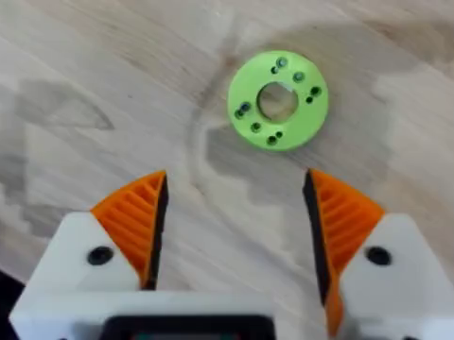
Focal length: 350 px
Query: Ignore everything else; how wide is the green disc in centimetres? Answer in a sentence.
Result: I'd put it at 8.7 cm.
